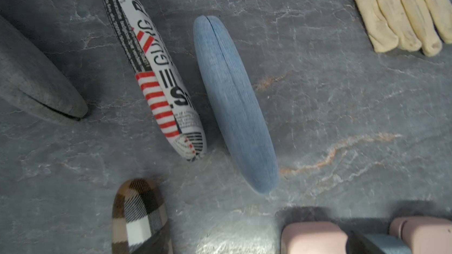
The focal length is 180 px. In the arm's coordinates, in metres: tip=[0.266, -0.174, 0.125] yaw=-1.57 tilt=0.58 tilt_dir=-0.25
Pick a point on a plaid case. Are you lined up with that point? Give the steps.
Plaid case: pixel (140, 218)
Where the gripper would land: (236, 196)
Offset right in the picture: about -0.078 m
Offset up in the picture: about -0.001 m
Picture right, in the arm's axes = (cos(yaw), sin(yaw)) = (cos(-1.57), sin(-1.57)) = (0.001, -1.000)
Picture up, in the arm's axes = (-sin(yaw), cos(yaw)) = (1.000, 0.001)
Move = offset right * picture right + offset up * picture up = -0.078 * (0.001, -1.000) + (-0.001) * (1.000, 0.001) = (-0.001, 0.078) m
Goal = tip + move = (0.266, -0.174) + (-0.001, 0.078) = (0.265, -0.096) m
Length of the move = sqrt((-0.001)^2 + 0.078^2) = 0.078 m
Lined up (within 0.02 m)? 0.078 >= 0.02, so no
